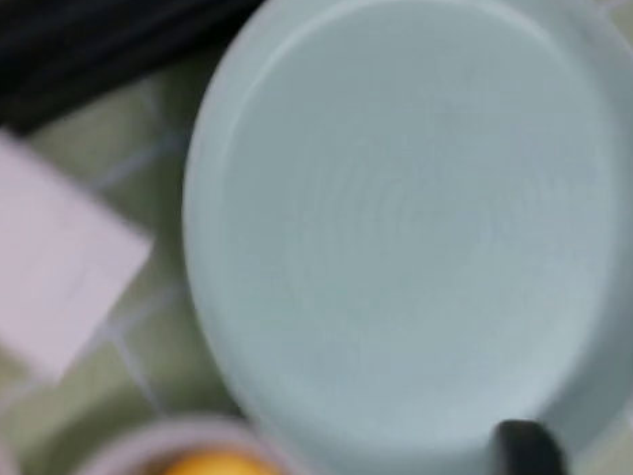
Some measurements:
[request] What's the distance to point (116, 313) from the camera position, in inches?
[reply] 10.7 inches
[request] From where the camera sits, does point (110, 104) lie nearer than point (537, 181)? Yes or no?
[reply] Yes
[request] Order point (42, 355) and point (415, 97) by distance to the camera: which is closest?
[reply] Point (42, 355)
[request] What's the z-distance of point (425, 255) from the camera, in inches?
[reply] 12.0 inches
